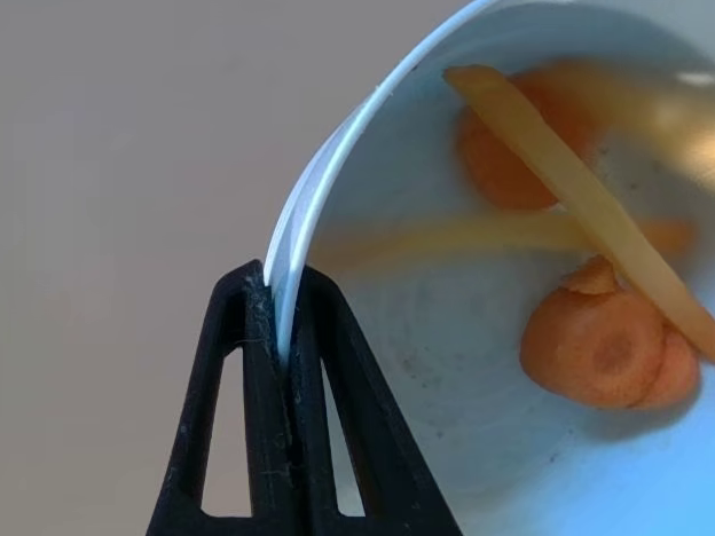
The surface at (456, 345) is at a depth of 7.4 inches.
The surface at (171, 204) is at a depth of 8.6 inches.
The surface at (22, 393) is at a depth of 7.9 inches.
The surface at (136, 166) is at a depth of 8.2 inches.
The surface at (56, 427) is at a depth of 8.3 inches.
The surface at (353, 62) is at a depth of 9.6 inches.
